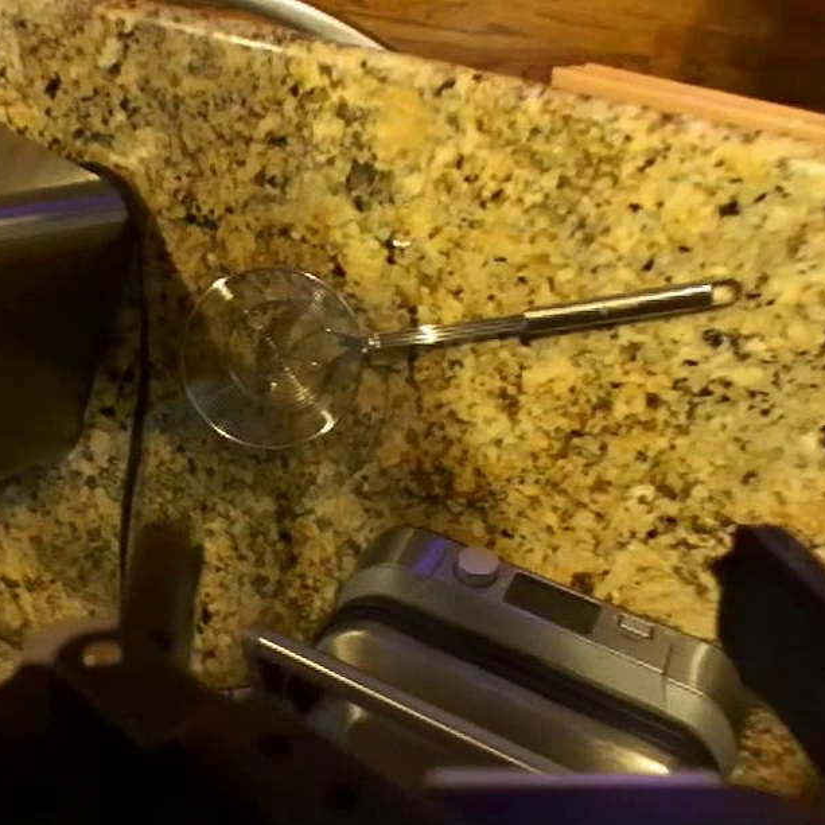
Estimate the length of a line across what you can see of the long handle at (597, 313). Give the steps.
Actual span ~ 26.0 cm
Endpoints: (366, 350), (741, 290)
Apparent span = sqrt((741 - 366)**2 + (350 - 290)**2) = 380 px
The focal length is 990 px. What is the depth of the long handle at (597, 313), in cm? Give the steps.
Depth = focal length * actual span / apparent span = 990 * 26.0 / 380 = 67.7 cm
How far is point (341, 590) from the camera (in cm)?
76.7
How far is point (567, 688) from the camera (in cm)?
66.7
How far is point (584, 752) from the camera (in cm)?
63.6
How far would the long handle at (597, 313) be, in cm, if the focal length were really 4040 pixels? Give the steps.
Depth = focal length * actual span / apparent span = 4040 * 26.0 / 380 = 276.4 cm
